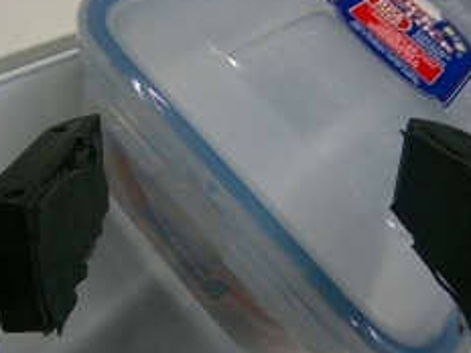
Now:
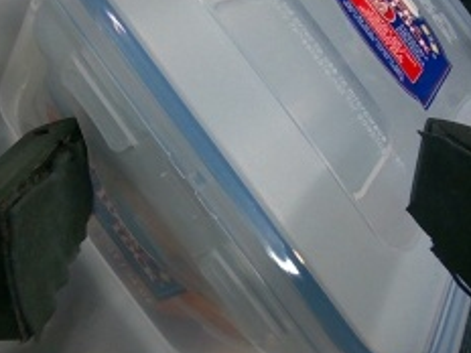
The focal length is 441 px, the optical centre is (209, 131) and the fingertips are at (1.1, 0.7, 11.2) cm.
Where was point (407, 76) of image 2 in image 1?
[422, 79]
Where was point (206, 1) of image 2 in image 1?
[221, 51]
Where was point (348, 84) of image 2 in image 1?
[354, 95]
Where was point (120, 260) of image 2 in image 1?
[181, 268]
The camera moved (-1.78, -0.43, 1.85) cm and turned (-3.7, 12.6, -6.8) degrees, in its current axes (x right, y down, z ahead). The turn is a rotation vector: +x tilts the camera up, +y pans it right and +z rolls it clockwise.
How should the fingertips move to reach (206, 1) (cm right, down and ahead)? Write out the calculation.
In image 1: (221, 51)
Lens distortion: small
Without the rotation = (221, 51) rotated by (3.7, -12.6, 6.8) degrees = (134, 16)
Disparity in x = 134 − 206 = -72 px
Pixels from centre = 134 − 209 = -75 px
Depth = (focal length × move right − pixels from centre × move ahead) ÷ disparity = (441 × (-1.78) − (-75) × 1.85) ÷ (-72) = (-784.98 − (-138.75)) ÷ (-72) = -646.23 ÷ (-72) = 9.0 cm
Right of the camera = (x − centre x) × depth ÷ focal length = (206 − 209) × 9.0 ÷ 441 = -0.1 cm
Down from the camera = (y − centre y) × depth ÷ focal length = (1 − 131) × 9.0 ÷ 441 = -2.7 cm
Offset = (right, down, depth) − fingertips = (-0.1, -2.7, 9.0) − (1.1, 0.7, 11.2) = (-1.2, -3.4, -2.2) cm
Between the fingers? no
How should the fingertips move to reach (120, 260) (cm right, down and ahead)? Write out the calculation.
In image 1: (181, 268)
Lens distortion: small
Without the rotation = (181, 268) rotated by (3.7, -12.6, 6.8) degrees = (67, 232)
Disparity in x = 67 − 120 = -53 px
Pixels from centre = 67 − 209 = -142 px
Depth = (focal length × move right − pixels from centre × move ahead) ÷ disparity = (441 × (-1.78) − (-142) × 1.85) ÷ (-53) = (-784.98 − (-262.7)) ÷ (-53) = -522.28 ÷ (-53) = 9.9 cm
Right of the camera = (x − centre x) × depth ÷ focal length = (120 − 209) × 9.9 ÷ 441 = -2.0 cm
Down from the camera = (y − centre y) × depth ÷ focal length = (260 − 131) × 9.9 ÷ 441 = 2.9 cm
Offset = (right, down, depth) − fingertips = (-2.0, 2.9, 9.9) − (1.1, 0.7, 11.2) = (-3.1, 2.2, -1.3) cm
Between the fingers? maybe
